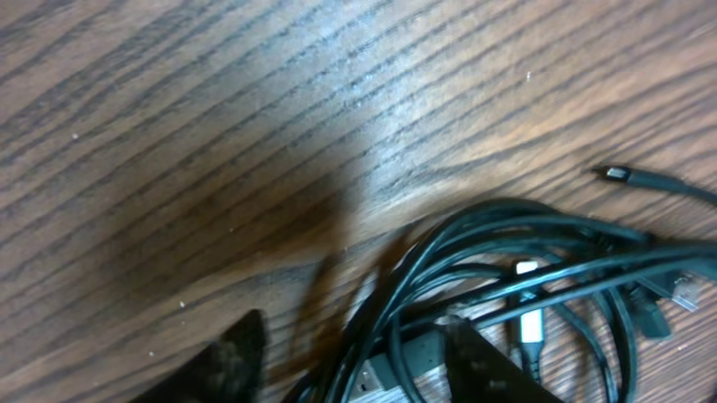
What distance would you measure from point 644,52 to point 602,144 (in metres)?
0.035

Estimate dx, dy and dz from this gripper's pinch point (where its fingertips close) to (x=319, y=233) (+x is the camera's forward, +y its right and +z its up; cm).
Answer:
(2.4, -1.2, 2.4)

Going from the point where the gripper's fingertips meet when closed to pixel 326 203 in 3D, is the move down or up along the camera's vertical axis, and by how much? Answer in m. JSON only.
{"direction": "up", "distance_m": 0.033}

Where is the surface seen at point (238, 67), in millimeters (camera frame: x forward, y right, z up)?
(108, -36, 40)

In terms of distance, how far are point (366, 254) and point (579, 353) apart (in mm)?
97

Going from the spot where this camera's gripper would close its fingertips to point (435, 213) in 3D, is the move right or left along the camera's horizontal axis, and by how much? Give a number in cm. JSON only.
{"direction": "right", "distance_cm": 2.6}

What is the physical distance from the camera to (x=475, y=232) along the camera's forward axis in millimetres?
121

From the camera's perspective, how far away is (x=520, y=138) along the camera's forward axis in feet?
0.409

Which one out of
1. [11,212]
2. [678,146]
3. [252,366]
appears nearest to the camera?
[252,366]

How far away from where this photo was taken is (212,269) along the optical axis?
116 millimetres

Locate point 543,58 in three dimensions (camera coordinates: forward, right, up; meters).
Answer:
(0.121, 0.062, 0.048)

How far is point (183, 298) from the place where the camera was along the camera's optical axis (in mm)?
116

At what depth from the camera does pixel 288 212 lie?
11.6 centimetres

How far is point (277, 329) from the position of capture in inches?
4.81

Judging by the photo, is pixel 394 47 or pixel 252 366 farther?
pixel 394 47

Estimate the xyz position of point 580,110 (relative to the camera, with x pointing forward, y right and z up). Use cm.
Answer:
(12.6, 7.7, 3.2)

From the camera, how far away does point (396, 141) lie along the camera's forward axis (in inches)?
4.64

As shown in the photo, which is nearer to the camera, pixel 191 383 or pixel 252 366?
pixel 191 383

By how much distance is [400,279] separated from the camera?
116 mm

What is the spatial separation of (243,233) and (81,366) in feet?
0.219

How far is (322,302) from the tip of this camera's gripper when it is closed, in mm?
30

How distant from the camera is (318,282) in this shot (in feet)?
0.399

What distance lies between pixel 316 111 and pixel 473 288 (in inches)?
3.22

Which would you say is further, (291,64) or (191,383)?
(291,64)

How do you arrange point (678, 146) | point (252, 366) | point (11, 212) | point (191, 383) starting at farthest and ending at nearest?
point (678, 146)
point (11, 212)
point (252, 366)
point (191, 383)

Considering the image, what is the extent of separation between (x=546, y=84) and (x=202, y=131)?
11.3 cm

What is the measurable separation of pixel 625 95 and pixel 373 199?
0.098m
